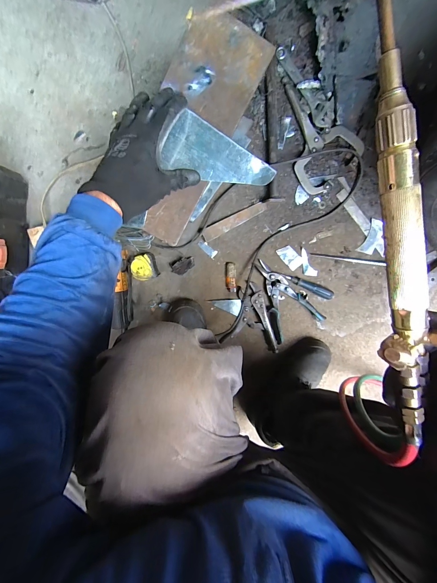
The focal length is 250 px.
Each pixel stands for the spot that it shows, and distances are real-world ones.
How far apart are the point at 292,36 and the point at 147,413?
80.4 centimetres

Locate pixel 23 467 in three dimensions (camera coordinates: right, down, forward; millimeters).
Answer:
(-154, 139, 196)

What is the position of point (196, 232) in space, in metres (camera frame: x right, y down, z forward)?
(-0.056, -0.154, 0.644)

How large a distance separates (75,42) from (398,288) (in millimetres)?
838

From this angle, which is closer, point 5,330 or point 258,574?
point 258,574

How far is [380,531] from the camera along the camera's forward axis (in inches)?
12.68

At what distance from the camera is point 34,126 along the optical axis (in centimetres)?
60.9

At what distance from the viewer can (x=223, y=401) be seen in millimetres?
286

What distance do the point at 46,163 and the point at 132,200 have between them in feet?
1.572

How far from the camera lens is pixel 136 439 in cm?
22.4

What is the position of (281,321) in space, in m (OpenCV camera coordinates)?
(0.174, 0.084, 0.692)

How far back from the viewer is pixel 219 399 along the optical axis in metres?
0.275

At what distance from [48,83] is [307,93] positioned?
0.613 meters

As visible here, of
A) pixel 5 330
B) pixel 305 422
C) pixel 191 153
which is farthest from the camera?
pixel 305 422

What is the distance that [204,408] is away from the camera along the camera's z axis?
244 millimetres

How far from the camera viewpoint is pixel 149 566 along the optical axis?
7.23 inches

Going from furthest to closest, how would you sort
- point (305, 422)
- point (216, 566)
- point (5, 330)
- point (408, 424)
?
1. point (305, 422)
2. point (5, 330)
3. point (408, 424)
4. point (216, 566)

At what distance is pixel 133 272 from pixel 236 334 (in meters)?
0.321

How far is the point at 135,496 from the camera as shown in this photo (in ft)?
0.792

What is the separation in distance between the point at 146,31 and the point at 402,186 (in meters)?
0.706

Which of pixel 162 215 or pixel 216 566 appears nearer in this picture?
pixel 216 566

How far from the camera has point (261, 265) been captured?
658mm

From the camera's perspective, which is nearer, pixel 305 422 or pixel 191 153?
pixel 191 153
